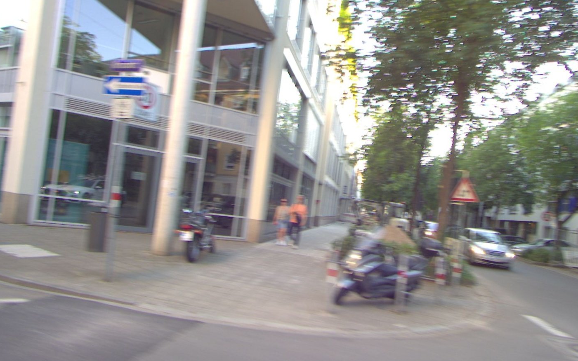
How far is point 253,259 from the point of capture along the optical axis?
9930 millimetres

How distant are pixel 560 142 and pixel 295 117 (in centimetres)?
1588

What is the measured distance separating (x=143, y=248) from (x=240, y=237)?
4.31 m

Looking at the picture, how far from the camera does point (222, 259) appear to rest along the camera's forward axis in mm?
9364

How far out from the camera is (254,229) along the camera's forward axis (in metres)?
13.4

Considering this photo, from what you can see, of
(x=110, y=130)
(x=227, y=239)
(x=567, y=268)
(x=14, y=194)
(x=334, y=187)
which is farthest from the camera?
(x=334, y=187)

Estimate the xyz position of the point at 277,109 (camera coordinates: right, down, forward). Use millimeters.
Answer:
(-357, -2324, 14057)

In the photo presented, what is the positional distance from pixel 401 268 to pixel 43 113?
9996mm

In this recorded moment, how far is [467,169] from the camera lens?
42675mm

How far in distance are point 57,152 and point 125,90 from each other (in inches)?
241

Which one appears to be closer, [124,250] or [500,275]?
[124,250]

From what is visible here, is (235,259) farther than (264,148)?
No

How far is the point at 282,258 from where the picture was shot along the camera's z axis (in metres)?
10.6

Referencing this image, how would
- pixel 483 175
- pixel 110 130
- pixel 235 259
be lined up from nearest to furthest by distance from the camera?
pixel 235 259 → pixel 110 130 → pixel 483 175

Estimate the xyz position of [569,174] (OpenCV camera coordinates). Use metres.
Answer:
(16.85, -0.38, 23.16)

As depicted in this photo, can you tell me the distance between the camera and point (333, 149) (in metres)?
33.7

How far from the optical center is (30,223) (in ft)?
36.6

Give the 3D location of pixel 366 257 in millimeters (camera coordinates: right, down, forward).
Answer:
(1294, 1239, 6629)

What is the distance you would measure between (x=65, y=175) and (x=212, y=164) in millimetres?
11080

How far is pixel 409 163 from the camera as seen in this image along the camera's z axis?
23834 millimetres

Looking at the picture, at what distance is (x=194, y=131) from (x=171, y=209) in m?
4.21

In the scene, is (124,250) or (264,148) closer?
(124,250)

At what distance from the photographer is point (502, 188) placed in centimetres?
3398
